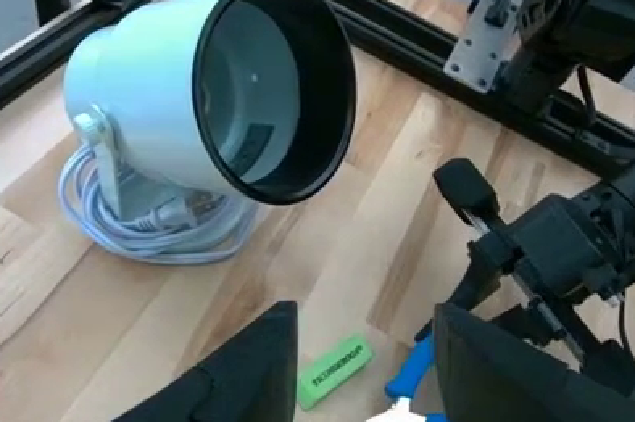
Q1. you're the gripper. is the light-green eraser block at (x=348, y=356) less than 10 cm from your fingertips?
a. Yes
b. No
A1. b

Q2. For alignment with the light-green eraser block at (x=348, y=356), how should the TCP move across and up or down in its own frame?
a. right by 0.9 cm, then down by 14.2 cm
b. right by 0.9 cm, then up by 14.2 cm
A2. a

